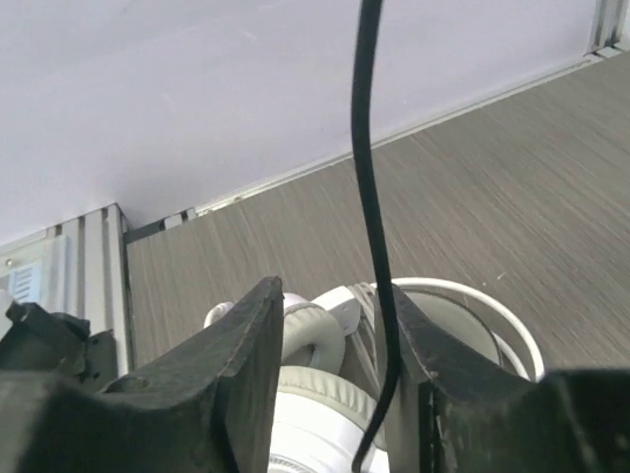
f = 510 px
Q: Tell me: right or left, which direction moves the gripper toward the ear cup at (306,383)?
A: left
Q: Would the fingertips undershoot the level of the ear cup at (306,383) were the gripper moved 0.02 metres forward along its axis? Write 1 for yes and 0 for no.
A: 1
